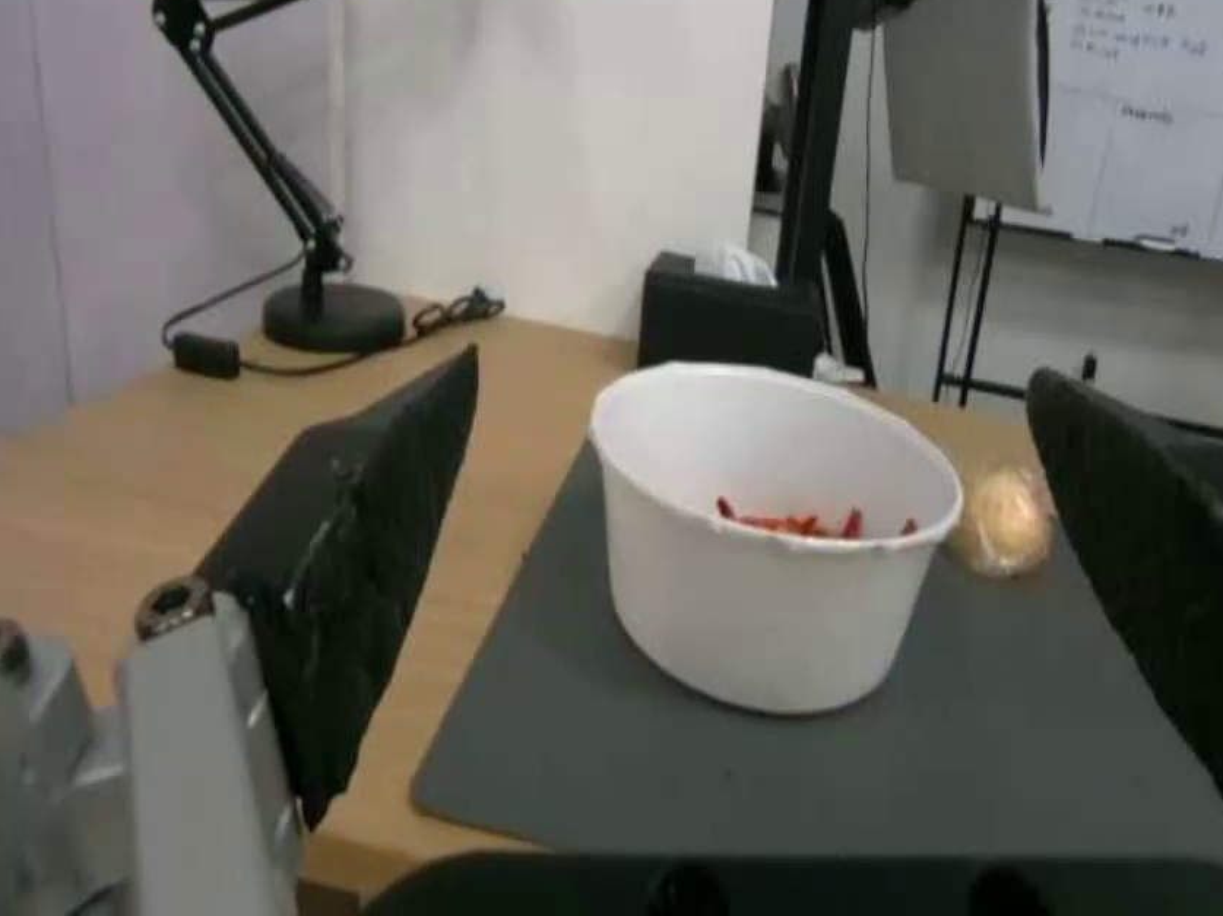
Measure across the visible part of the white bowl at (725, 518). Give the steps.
Physical size: about 18.1 cm
Opposite edges: (602, 462), (914, 605)
Size in pixels = sqrt((914 - 602)^2 + (605 - 462)^2) = 343 px
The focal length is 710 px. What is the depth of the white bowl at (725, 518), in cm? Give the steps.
Depth = focal length * physical size / size in pixels = 710 * 18.1 / 343 = 37.5 cm
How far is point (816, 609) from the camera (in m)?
0.355
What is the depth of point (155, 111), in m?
0.900
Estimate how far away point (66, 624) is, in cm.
37.5
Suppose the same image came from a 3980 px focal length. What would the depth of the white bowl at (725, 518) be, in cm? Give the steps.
Depth = focal length * physical size / size in pixels = 3980 * 18.1 / 343 = 210.0 cm
